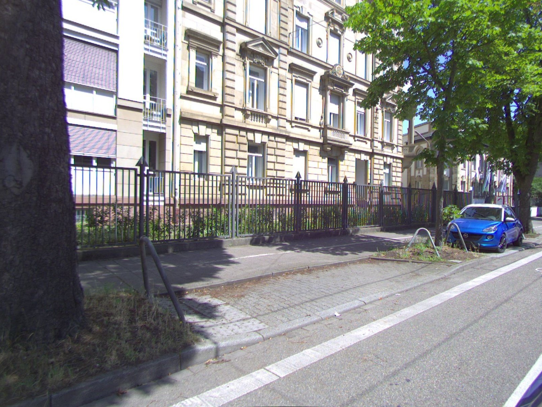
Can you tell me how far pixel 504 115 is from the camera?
46.2 ft

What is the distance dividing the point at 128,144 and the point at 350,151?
1422 centimetres

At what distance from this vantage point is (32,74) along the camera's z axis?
294cm

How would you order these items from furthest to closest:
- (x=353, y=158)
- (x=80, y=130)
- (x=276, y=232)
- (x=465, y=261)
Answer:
(x=353, y=158) > (x=80, y=130) > (x=276, y=232) > (x=465, y=261)

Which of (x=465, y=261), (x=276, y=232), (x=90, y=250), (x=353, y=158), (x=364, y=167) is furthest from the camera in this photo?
(x=364, y=167)

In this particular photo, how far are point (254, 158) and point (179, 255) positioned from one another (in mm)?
12640

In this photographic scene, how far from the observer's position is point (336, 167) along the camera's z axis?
21.9 m

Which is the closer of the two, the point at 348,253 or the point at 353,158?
the point at 348,253

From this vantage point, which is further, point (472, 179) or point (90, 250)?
point (472, 179)

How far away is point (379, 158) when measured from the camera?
24.3m

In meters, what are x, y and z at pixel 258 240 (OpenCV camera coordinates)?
(-0.36, 1.05, 10.05)

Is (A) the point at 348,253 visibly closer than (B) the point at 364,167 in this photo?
Yes

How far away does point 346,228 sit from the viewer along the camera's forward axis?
12.9 m

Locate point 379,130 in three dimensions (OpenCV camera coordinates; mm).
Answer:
(8043, -5202, 24368)

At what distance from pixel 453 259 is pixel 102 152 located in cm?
1225

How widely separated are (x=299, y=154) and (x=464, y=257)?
12.4 meters

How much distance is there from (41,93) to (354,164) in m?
21.2

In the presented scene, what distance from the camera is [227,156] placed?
16.1 meters

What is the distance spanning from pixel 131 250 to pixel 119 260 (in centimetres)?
62

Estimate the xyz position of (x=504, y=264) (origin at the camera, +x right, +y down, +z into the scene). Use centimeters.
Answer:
(591, 147, 826)

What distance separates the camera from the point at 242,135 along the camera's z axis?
16597 millimetres

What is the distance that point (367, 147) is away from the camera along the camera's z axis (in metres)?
23.3

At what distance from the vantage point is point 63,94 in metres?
3.19
